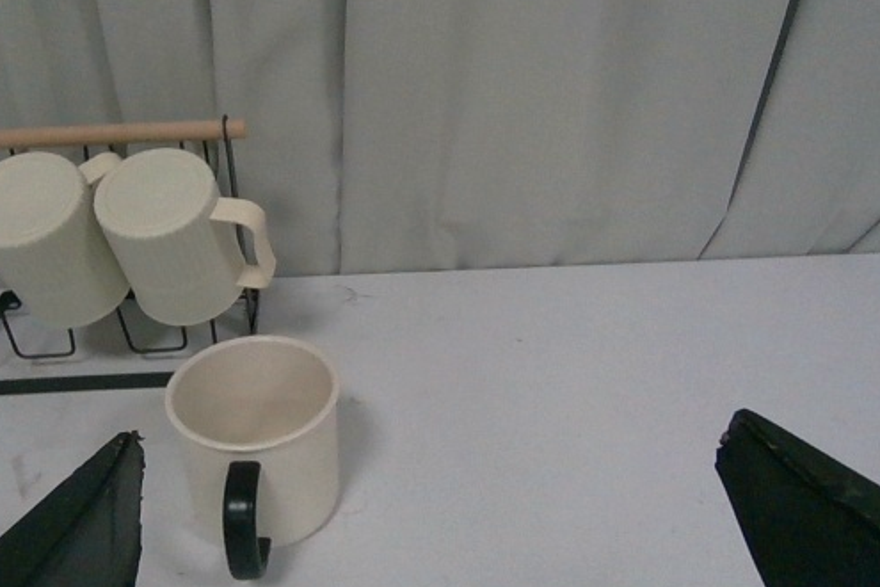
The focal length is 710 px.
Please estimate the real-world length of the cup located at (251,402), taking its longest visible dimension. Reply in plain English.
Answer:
The object referred to as the cup located at (251,402) is roughly 4.6 inches long.
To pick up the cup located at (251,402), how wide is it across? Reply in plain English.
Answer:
The breadth of the cup located at (251,402) is about 3.2 inches.
